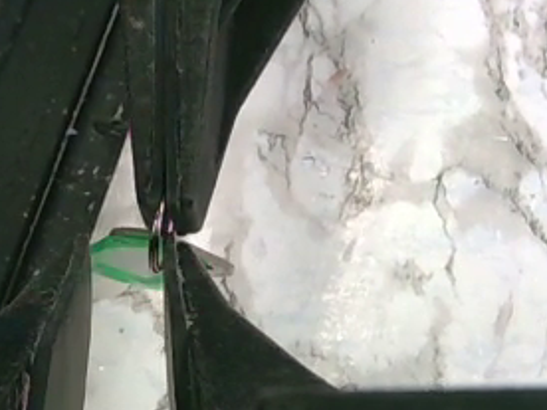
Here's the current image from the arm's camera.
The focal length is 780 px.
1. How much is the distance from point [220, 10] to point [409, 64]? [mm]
About 276 mm.
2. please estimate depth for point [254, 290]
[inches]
About 14 in.
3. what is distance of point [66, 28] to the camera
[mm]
About 389 mm.
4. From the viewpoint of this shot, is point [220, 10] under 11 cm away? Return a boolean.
False
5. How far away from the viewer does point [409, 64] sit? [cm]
About 40 cm.
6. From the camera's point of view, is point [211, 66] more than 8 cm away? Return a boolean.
True
